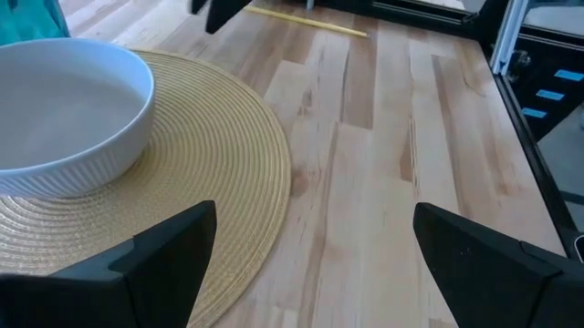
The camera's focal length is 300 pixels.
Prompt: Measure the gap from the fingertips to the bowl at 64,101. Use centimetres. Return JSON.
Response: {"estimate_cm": 27.5}

